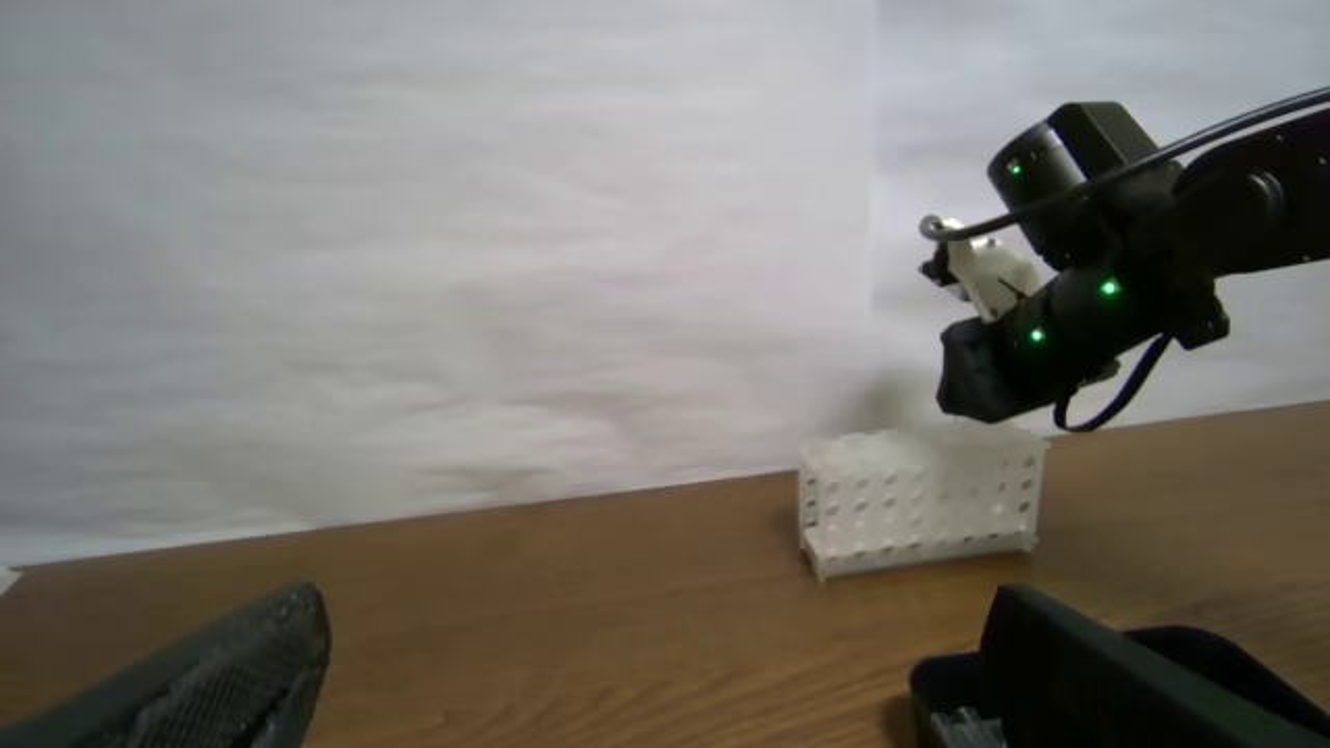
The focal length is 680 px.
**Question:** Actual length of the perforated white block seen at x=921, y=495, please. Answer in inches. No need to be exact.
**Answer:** 7 in

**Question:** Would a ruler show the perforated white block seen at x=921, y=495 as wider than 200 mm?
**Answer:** nope

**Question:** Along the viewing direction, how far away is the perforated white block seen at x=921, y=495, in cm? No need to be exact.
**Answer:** 51 cm

